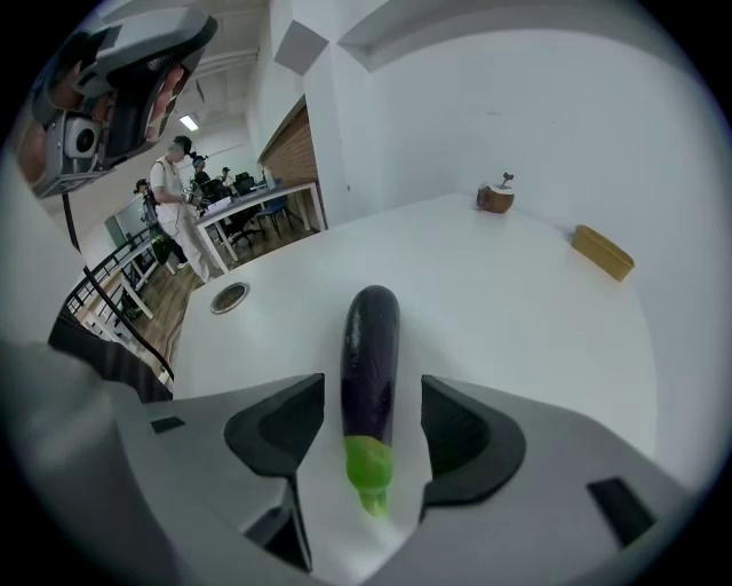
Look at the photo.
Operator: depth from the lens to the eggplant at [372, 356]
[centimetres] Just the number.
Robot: 10.0
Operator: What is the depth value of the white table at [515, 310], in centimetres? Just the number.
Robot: 15.8
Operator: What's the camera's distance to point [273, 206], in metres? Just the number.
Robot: 2.315
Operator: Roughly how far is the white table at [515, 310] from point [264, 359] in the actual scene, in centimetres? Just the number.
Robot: 26.8
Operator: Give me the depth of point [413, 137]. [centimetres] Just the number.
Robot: 57.8
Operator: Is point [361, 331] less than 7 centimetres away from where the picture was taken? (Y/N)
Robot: N.
